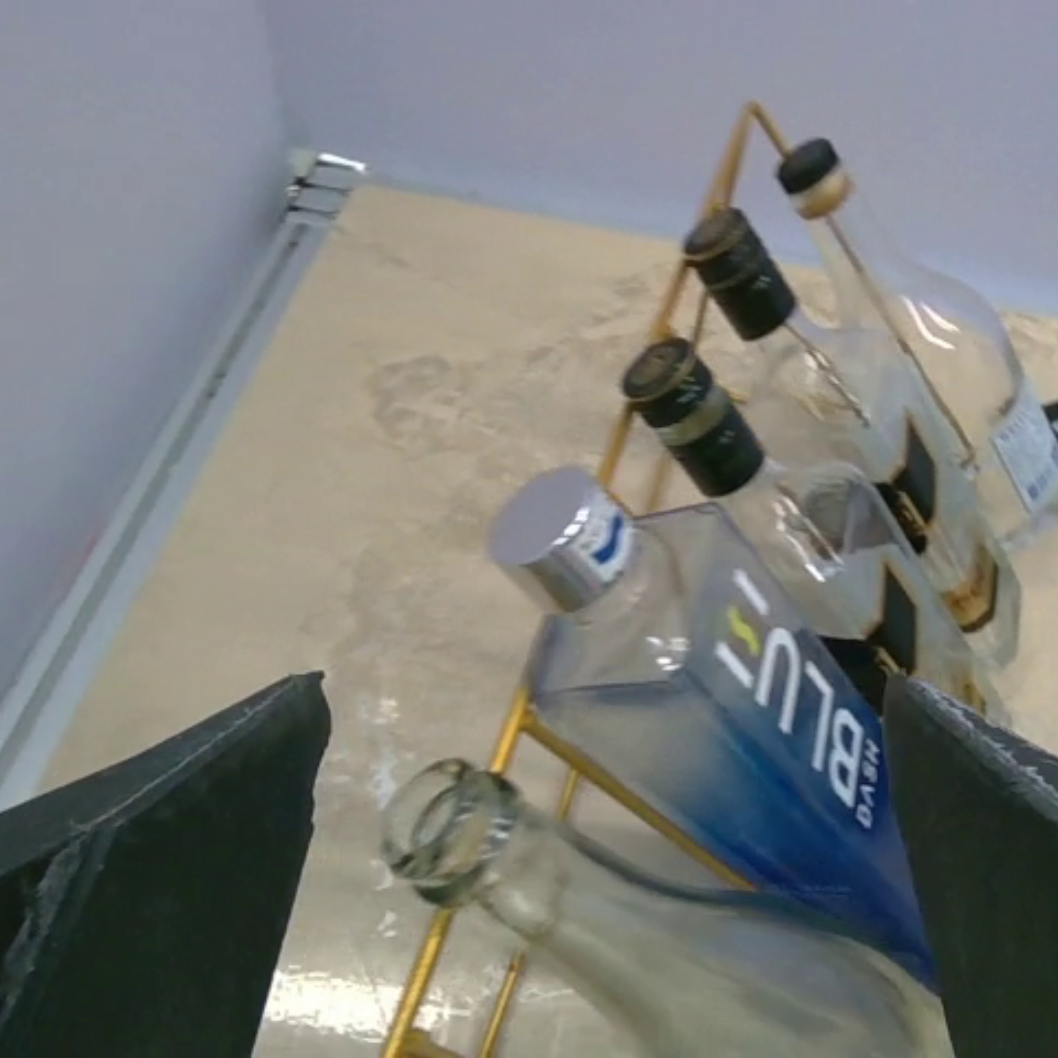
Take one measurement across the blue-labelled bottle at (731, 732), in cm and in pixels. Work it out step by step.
True size ≈ 7.6 cm
Endpoints: (644, 799), (832, 656)
Size in the image = √((832 - 644)² + (799 - 656)²) = 236 px
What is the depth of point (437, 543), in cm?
53.7
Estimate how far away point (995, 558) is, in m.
0.489
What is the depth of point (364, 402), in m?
0.589
